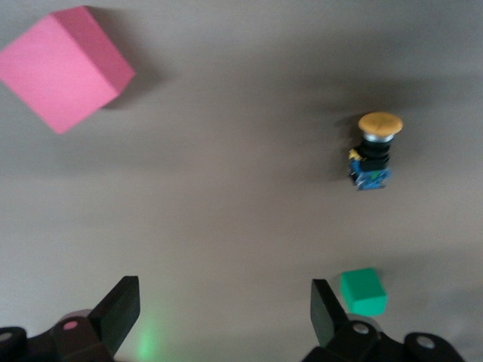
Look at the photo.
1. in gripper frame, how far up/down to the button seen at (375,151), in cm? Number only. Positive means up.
8.4
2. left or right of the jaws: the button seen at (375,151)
right
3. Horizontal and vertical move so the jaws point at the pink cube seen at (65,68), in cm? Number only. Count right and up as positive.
[-11.0, 13.7]
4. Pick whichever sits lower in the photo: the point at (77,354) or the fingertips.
the point at (77,354)
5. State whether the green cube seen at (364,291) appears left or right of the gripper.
right
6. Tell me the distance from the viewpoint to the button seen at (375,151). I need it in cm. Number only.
29.4
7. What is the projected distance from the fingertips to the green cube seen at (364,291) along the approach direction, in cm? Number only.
25.0
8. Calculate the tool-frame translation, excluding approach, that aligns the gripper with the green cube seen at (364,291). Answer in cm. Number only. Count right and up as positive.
[18.5, -11.6]
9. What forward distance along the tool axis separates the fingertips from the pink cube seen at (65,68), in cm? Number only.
4.2
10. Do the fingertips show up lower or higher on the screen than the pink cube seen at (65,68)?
lower
